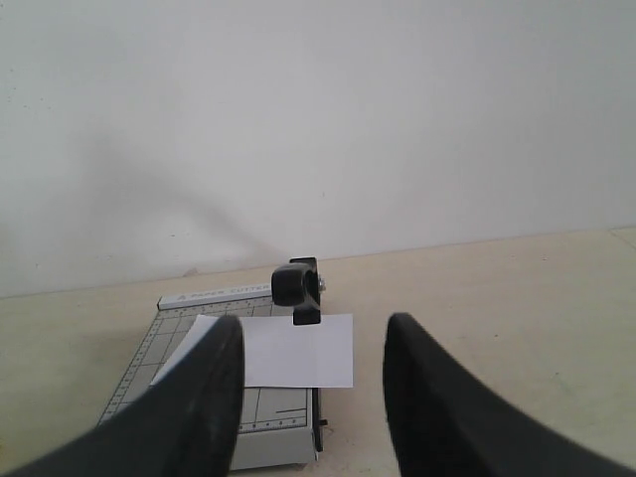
what vertical direction in the picture gets the gripper away from the paper located at (288,355), down or up? -> up
From the grey gridded cutter board located at (276,422), is the gripper toward the left or right edge of the image? -> right
keeping the gripper still, which horizontal direction in the frame should the paper located at (288,355) go to line up with it? -> right
Say the robot moves its gripper 48 centimeters forward in the direction it's pointing. Would the fingertips end up past where they'd be level with the paper located at (288,355)? Return a boolean. -> True
